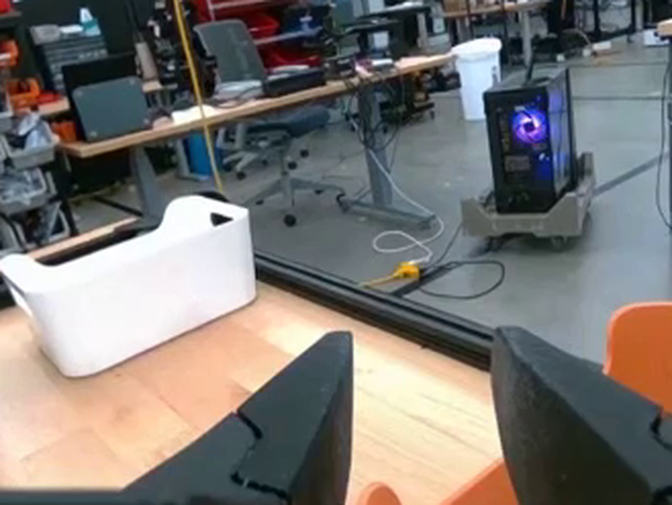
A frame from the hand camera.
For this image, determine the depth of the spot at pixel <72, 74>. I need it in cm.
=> 270 cm.
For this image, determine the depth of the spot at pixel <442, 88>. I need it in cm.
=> 505 cm.
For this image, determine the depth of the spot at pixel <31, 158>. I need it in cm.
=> 261 cm.
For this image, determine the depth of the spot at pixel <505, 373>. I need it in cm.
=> 10 cm.
